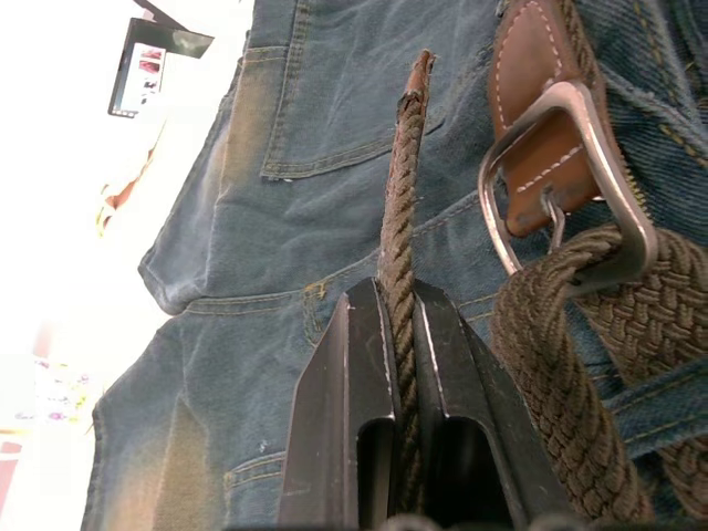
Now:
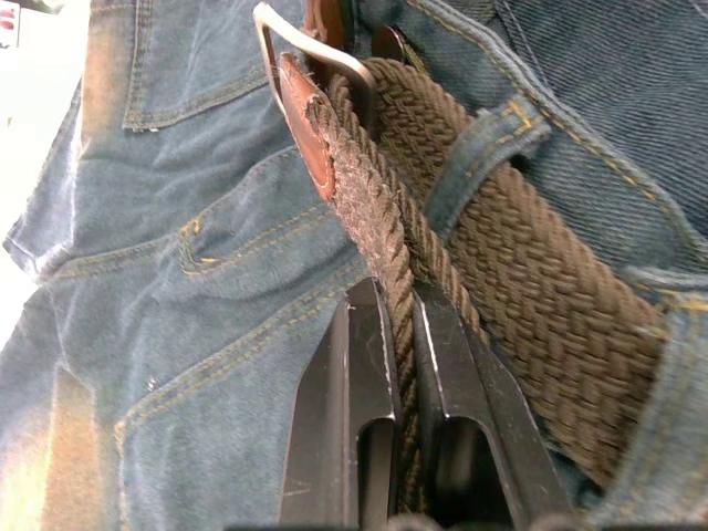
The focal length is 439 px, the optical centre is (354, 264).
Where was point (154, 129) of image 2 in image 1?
[288, 180]
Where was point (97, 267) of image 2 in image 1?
[224, 309]
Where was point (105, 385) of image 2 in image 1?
[219, 429]
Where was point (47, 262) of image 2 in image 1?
[177, 294]
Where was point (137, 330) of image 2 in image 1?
[254, 383]
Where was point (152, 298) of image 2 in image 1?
[274, 357]
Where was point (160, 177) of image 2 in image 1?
[288, 229]
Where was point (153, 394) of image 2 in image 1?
[264, 458]
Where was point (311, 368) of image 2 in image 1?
on the gripper
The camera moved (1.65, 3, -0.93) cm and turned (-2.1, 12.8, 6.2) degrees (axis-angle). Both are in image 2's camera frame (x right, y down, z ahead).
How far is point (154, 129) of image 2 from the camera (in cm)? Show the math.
Same point in image 1: (288, 180)
Lens distortion: small
Corrected for the turn = (288, 180) rotated by (2.1, -12.8, -6.2) degrees = (171, 171)
Shift in y = 171 - 129 = 42 px
Pixels from centre = 171 - 264 = -93 px
Depth = (focal length * move down - pixels from centre * move ahead) / shift = (439 * 3 - (-93) * (-0.93)) / 42 = (1317 - 86.49) / 42 = 1230.51 / 42 = 29.3 cm
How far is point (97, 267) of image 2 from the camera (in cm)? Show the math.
Same point in image 1: (224, 309)
Lens distortion: small
Corrected for the turn = (224, 309) rotated by (2.1, -12.8, -6.2) degrees = (114, 317)
Shift in y = 317 - 267 = 50 px
Pixels from centre = 317 - 264 = 53 px
Depth = (focal length * move down - pixels from centre * move ahead) / shift = (439 * 3 - 53 * (-0.93)) / 50 = (1317 - (-49.29)) / 50 = 1366.29 / 50 = 27.3 cm
